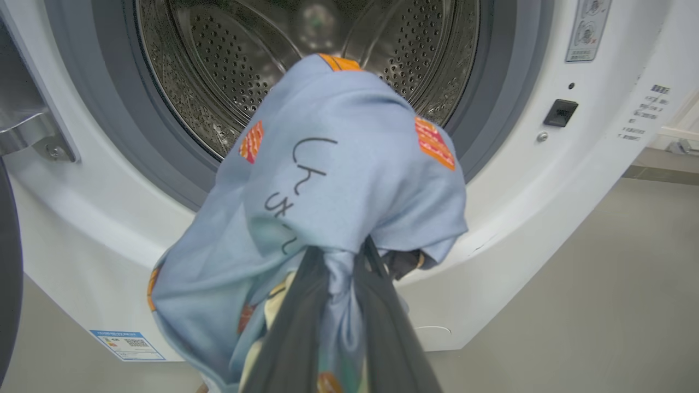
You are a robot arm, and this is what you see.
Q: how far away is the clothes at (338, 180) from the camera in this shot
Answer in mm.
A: Its depth is about 83 mm.
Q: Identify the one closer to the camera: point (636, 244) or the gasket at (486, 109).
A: Pretty sure it's the gasket at (486, 109).
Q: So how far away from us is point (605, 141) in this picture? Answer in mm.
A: 221 mm.
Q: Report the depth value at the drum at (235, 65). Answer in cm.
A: 47.4 cm.
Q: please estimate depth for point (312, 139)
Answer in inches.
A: Roughly 3.5 in.
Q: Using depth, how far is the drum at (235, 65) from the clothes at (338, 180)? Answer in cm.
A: approx 49.1 cm
